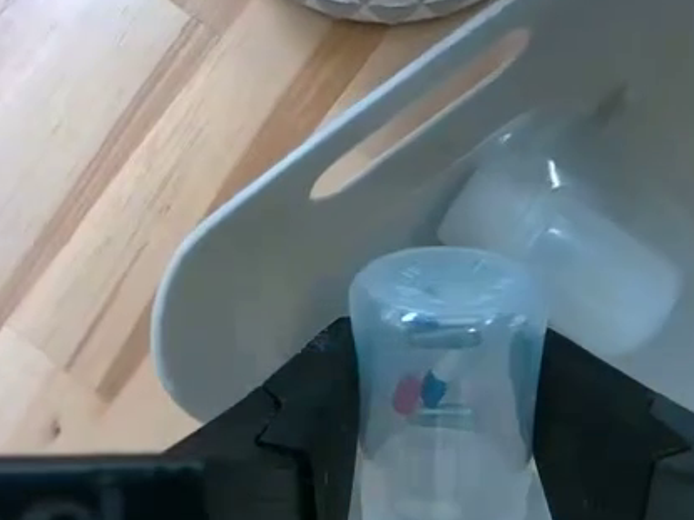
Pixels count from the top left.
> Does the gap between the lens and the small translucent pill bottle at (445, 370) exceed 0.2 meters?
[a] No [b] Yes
[a]
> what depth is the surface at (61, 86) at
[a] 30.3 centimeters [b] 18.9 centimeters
[b]
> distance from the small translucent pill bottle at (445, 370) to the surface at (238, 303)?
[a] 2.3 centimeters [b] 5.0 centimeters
[b]
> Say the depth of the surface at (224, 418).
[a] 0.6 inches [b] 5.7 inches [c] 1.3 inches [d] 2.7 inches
[d]
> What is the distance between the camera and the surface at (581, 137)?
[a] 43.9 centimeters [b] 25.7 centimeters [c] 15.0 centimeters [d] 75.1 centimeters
[c]
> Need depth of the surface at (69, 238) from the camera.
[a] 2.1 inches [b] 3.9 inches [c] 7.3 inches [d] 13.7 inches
[c]
